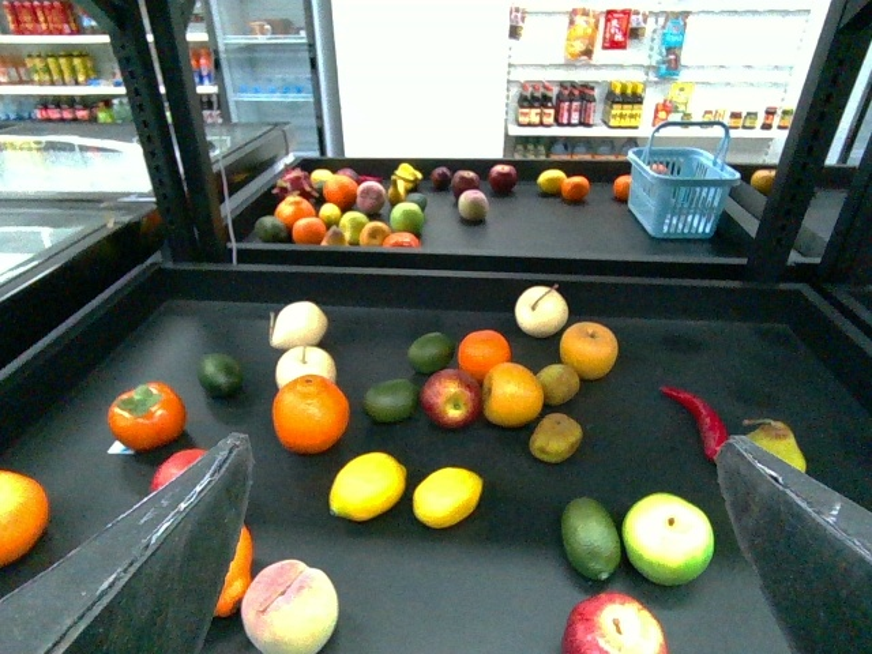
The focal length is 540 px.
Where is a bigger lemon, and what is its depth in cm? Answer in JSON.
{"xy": [369, 485], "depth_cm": 60.0}
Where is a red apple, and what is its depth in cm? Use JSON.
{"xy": [450, 397], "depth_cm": 72.9}
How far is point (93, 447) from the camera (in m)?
0.716
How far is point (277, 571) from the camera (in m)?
0.497
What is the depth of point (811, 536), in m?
0.078
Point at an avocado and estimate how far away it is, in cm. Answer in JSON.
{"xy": [590, 536], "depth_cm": 55.2}
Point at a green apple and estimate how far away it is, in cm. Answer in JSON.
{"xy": [668, 536], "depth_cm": 53.4}
